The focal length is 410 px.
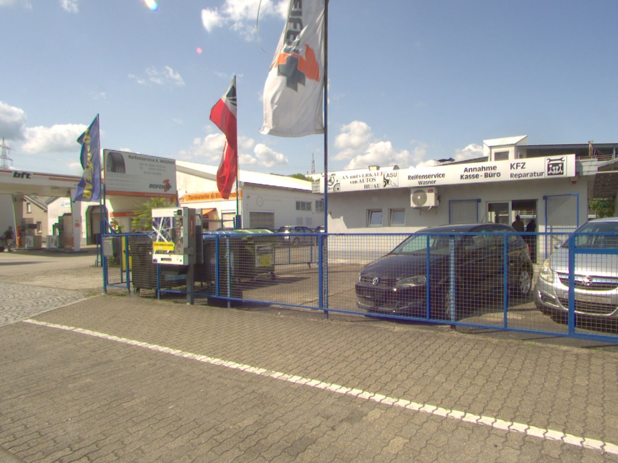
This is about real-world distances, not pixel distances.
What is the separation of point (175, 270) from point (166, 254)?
0.34m

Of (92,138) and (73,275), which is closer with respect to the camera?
(73,275)

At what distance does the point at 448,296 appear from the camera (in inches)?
204

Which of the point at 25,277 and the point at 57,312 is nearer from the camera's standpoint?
the point at 57,312

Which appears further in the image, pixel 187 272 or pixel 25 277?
pixel 25 277

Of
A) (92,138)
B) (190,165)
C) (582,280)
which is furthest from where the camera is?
(190,165)

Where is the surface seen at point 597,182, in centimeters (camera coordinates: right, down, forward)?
(944, -156, 1288)

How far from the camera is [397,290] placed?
5875 millimetres

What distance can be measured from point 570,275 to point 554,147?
73.7 m

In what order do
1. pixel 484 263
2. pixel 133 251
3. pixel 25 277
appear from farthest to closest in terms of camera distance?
1. pixel 25 277
2. pixel 133 251
3. pixel 484 263

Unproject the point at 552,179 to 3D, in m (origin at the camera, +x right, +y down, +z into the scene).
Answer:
(7.53, -1.56, 12.29)

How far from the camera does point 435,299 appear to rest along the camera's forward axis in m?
5.34

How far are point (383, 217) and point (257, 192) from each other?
17.3 metres

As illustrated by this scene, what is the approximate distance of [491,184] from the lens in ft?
44.4

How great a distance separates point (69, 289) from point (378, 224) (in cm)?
1036

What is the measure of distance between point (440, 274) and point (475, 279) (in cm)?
46

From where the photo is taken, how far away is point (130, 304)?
8051 millimetres

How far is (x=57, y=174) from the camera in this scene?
28.1 meters

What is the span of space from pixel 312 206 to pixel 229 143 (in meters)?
24.4

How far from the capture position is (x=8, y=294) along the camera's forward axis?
998cm

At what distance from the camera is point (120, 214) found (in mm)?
39427

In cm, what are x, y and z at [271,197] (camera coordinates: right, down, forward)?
(-294, -260, 3294)

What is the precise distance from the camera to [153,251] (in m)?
8.52
